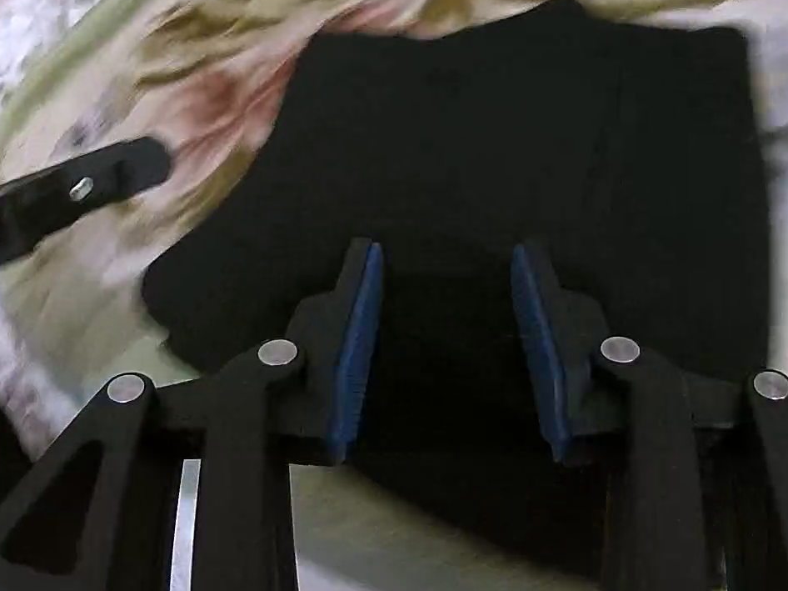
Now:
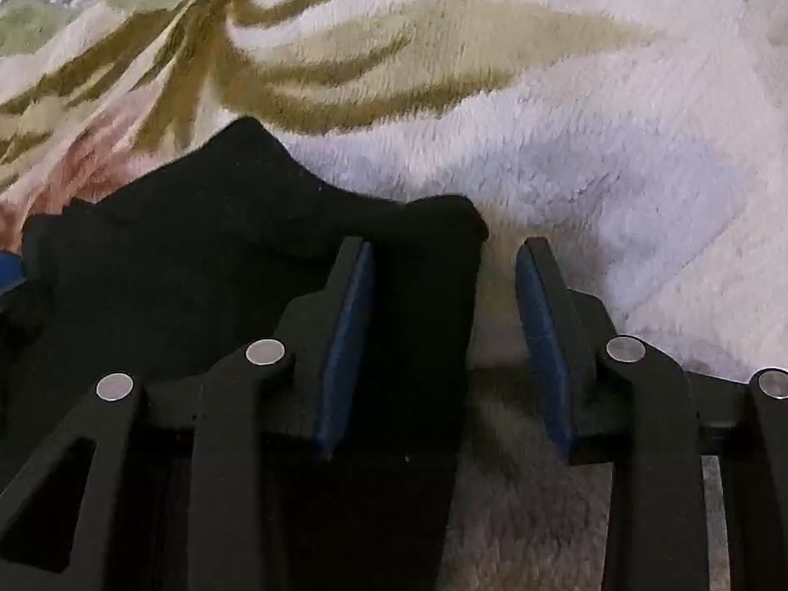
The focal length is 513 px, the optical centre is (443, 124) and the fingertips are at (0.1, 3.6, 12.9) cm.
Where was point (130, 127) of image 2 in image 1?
[405, 12]
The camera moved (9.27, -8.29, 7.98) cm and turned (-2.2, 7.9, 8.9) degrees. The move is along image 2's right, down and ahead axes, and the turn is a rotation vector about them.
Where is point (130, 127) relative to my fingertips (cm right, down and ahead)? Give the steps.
In image 1: (405, 12)
Lens distortion: too large to triangulate
Estimated depth ≈ 25.2 cm
Right of the camera ≈ -17.8 cm
Down from the camera ≈ 0.2 cm
From the fingertips = (right, down, depth) − fingertips = (-17.8, 0.2, 25.2) − (0.1, 3.6, 12.9) = (-17.9, -3.4, 12.3) cm
Would the fingertips close on that exact spot? no
